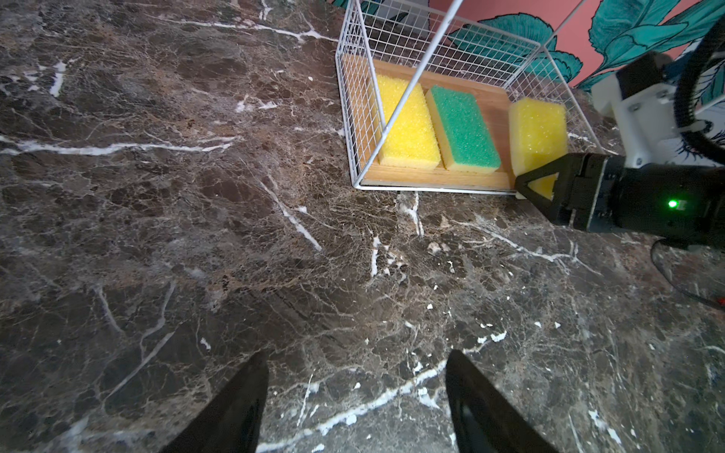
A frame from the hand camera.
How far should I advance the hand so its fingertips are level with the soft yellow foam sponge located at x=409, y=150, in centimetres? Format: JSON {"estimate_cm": 21.7}
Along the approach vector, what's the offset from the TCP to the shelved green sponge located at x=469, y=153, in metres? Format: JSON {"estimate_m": 0.243}
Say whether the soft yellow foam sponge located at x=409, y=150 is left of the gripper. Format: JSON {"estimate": false}
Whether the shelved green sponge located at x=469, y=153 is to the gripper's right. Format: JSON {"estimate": true}
